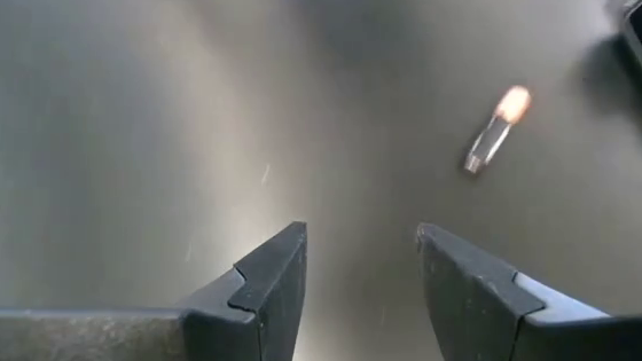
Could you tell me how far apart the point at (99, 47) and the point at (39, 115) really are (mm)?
Roughly 61 millimeters in a straight line.
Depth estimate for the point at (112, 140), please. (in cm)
24.2 centimeters or so.
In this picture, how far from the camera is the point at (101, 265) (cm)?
Somewhere near 22.6 centimeters.
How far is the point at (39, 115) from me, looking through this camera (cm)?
That's 25.2 centimeters.
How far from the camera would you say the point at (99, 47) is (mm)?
Depth: 257 millimeters.
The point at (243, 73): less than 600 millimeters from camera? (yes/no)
Yes.
